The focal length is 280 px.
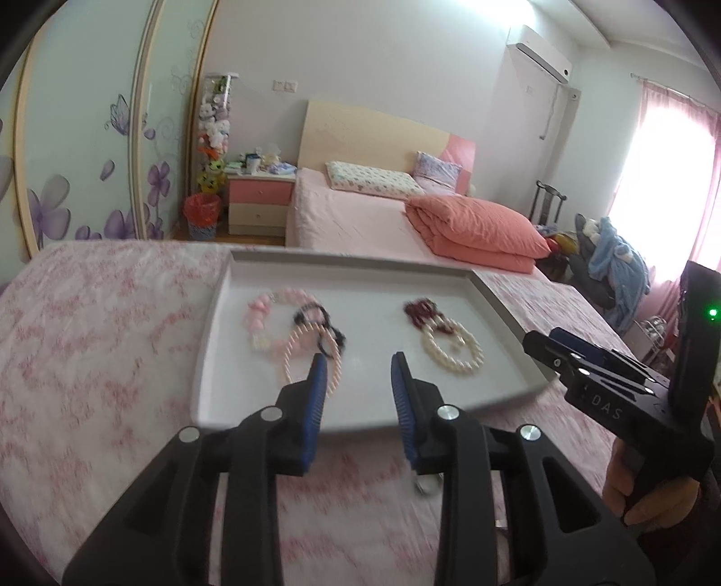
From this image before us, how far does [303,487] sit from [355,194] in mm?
1713

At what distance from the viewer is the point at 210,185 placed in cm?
168.8

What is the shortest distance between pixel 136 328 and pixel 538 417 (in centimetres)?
41.7

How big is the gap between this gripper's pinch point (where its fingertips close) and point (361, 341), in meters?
0.14

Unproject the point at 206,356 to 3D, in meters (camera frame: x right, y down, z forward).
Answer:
(-0.115, 0.047, 0.182)

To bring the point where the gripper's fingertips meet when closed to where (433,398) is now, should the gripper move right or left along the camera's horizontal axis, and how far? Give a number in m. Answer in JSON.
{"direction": "right", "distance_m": 0.025}

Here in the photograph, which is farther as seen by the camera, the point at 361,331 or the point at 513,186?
the point at 513,186

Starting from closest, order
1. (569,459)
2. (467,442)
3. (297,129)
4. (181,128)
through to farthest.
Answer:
(467,442) < (569,459) < (181,128) < (297,129)

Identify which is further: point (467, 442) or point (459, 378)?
point (459, 378)

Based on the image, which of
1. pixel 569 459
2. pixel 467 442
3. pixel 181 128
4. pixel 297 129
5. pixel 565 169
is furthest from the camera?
pixel 565 169

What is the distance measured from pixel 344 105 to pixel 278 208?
93.2cm

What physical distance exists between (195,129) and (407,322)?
84.61 inches

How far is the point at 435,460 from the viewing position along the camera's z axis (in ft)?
0.21

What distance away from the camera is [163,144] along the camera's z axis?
120.2cm

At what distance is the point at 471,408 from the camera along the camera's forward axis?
186 mm

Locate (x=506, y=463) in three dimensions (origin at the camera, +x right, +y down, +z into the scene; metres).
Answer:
(0.043, 0.050, 0.062)

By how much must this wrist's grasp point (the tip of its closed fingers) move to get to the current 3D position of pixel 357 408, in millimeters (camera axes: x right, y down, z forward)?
(-2, 55, 75)

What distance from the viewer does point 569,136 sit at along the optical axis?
201.0 cm

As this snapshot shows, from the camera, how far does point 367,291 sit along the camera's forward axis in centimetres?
33.3

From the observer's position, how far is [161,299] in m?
0.24

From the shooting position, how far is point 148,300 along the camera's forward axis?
0.23 metres

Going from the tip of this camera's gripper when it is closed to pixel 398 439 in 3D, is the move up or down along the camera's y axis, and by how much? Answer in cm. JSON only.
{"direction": "down", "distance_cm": 7.5}

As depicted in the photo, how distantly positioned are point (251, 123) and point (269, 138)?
19.3 centimetres

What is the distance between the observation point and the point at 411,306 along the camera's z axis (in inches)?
12.48

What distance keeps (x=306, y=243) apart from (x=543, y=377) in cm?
99.2

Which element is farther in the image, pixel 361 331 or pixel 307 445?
pixel 361 331

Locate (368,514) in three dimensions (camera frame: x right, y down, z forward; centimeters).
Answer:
(0.6, 14.2, 13.7)
